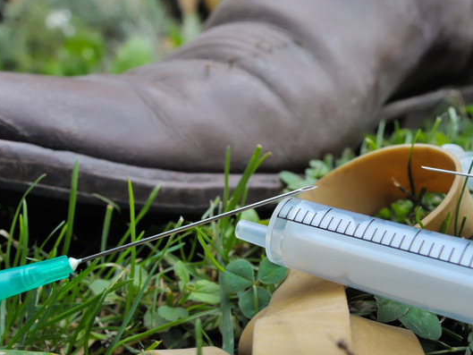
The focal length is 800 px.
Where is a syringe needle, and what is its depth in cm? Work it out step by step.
Position in the image: (191, 226)
Edge pixels: (72, 264), (316, 186)
Apparent size = √((316 − 72)² + (264 − 186)²) = 256 px
Actual size ≈ 4.1 cm
Distance from the camera = focal length × actual size / apparent size = 800 × 4.1 / 256 = 12.8 cm
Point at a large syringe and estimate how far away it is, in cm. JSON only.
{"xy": [436, 273], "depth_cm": 11.5}
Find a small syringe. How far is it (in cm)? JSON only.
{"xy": [10, 280], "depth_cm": 12.7}
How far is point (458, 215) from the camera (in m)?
0.134
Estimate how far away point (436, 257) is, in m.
0.117
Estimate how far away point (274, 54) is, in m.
0.196
